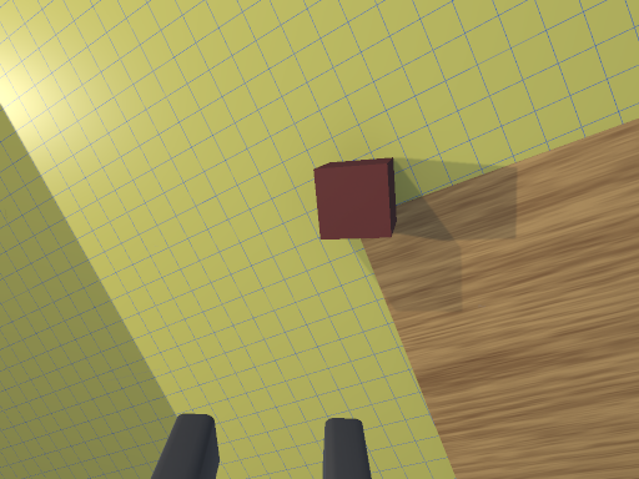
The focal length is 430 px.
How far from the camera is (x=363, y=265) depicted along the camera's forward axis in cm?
23.4

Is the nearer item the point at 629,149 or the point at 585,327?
the point at 629,149

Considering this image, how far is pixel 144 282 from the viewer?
0.27 meters

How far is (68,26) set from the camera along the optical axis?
240mm

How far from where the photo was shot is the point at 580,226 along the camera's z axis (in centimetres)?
20.1

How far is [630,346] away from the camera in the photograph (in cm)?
20.9

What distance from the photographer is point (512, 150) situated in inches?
7.91

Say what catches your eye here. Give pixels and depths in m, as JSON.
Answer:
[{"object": "cube", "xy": [356, 198], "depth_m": 0.190}]

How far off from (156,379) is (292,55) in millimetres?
225

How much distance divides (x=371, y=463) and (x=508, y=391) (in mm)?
97

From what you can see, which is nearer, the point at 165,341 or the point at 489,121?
the point at 489,121

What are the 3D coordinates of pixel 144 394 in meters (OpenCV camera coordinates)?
(-0.122, 0.108, 0.297)

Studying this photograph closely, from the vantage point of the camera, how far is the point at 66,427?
0.33 m

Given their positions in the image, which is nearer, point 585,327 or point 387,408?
point 585,327

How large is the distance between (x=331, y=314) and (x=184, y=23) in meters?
0.18

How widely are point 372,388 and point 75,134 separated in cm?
23.3

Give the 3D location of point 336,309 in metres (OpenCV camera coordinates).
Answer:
(0.010, 0.040, 0.245)

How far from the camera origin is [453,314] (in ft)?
0.74
